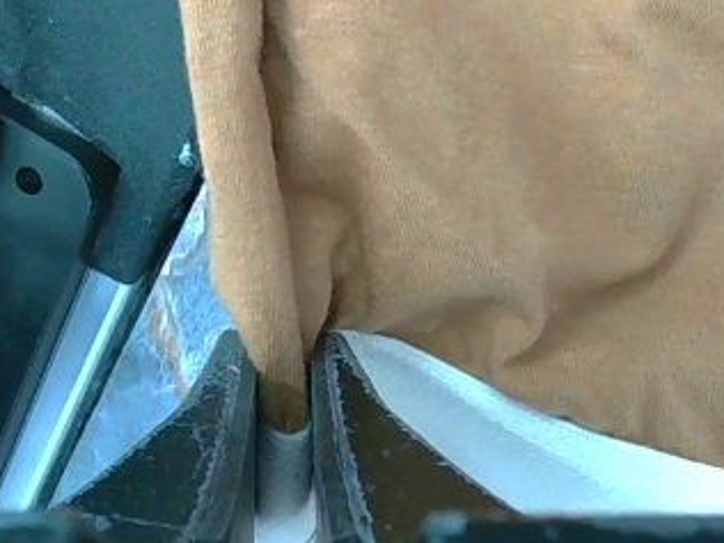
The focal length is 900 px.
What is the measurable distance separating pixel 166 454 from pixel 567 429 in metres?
0.074

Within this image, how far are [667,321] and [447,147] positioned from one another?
4.2cm

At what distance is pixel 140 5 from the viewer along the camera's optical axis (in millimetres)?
165

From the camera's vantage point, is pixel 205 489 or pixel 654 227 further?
pixel 654 227

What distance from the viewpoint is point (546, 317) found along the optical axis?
0.140m

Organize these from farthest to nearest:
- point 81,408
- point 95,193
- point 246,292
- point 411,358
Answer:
point 81,408 > point 95,193 > point 411,358 > point 246,292

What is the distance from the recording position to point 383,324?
149 mm

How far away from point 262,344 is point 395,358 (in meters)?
0.032

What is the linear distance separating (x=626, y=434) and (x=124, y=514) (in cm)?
8.9

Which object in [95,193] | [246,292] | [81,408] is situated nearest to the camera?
[246,292]

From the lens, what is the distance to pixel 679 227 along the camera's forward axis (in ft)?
0.440

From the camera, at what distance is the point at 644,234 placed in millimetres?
133

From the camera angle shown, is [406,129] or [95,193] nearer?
[406,129]

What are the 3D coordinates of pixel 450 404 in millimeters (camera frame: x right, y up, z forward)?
(15, -22, 152)

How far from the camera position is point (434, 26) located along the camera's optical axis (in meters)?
0.131

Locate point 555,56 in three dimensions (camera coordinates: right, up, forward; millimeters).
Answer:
(28, 31, 130)

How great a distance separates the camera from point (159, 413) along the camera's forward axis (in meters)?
0.207

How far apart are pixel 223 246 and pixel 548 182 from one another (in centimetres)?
4.9

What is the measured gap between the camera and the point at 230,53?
0.399 ft

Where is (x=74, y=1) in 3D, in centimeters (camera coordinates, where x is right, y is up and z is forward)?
(-5.6, 5.2, 16.8)

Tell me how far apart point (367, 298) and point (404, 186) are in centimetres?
2.1

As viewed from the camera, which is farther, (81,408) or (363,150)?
(81,408)

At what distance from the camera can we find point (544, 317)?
5.51 inches
